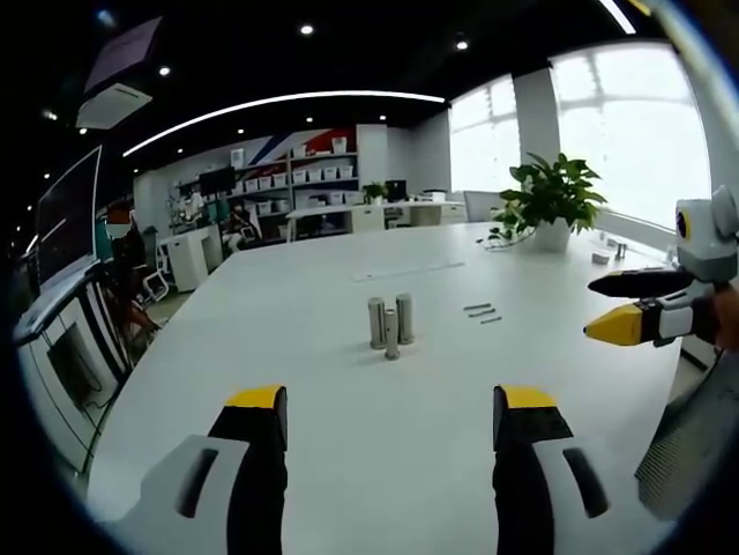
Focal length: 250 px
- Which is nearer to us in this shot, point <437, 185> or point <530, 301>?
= point <530, 301>
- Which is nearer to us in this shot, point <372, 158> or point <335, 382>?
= point <335, 382>
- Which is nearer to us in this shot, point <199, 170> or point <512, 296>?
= point <512, 296>
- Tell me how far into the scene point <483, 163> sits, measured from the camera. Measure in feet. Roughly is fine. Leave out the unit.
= 11
